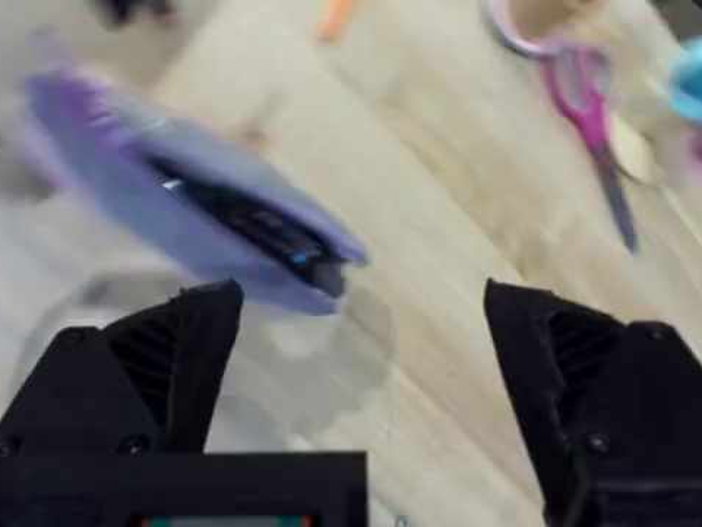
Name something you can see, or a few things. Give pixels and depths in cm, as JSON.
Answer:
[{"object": "bag", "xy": [163, 174], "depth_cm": 28.5}]

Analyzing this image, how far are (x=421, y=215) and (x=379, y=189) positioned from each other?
0.141ft

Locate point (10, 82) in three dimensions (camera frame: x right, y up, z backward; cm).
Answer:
(-21.2, 11.3, -33.6)

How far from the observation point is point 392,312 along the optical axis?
0.430 metres

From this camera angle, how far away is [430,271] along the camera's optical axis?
44.2 cm

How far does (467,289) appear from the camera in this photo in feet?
1.492

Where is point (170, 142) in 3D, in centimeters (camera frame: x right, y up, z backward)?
(-9.6, 6.4, -28.5)

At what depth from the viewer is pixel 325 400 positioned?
0.410m

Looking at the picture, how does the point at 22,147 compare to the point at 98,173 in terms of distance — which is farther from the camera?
the point at 22,147

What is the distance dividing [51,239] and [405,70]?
290mm

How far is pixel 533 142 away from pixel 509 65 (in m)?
0.072

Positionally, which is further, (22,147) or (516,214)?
(516,214)

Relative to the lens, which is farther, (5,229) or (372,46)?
(372,46)

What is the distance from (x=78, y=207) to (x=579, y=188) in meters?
0.421

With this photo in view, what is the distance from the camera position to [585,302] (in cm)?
50.0

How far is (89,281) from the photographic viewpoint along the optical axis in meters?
0.353

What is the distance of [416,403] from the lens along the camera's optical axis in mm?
437

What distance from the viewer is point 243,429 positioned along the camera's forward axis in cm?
38.9
